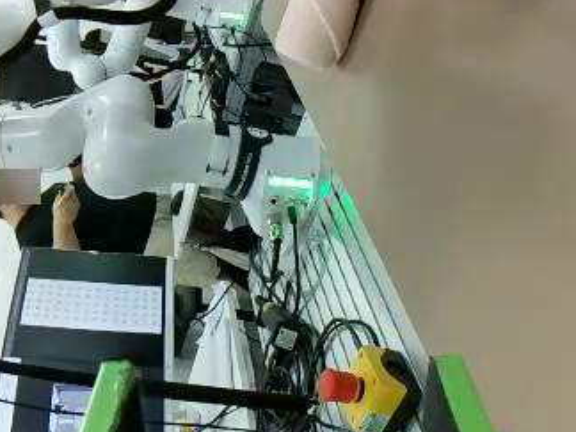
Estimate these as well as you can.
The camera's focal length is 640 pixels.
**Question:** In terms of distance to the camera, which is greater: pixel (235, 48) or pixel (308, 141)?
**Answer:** Farther: pixel (235, 48)

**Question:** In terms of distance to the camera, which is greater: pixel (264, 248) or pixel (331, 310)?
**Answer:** Farther: pixel (264, 248)

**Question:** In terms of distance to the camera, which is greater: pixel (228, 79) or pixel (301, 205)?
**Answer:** Farther: pixel (228, 79)

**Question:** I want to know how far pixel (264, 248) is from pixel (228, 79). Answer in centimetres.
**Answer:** They're about 118.1 centimeters apart.

